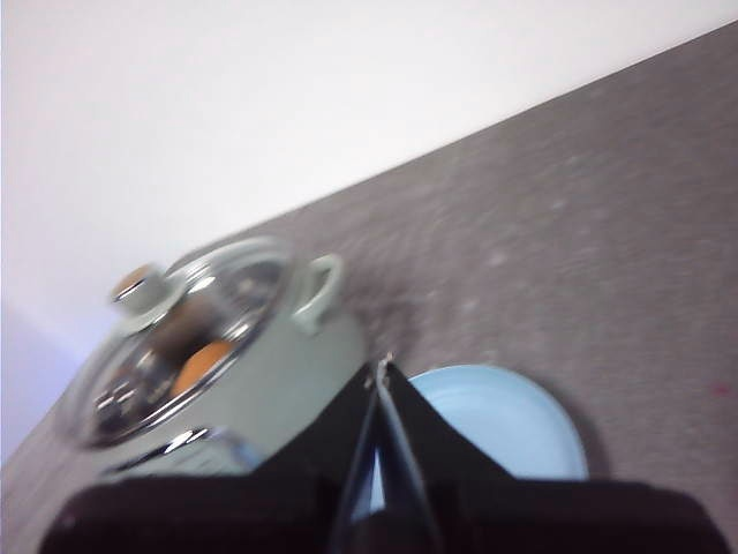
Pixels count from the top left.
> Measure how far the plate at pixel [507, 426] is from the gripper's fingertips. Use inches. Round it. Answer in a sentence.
It's 10in.
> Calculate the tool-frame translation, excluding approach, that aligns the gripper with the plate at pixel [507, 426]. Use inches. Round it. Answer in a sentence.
Move the gripper 4in to the right and 6in down.
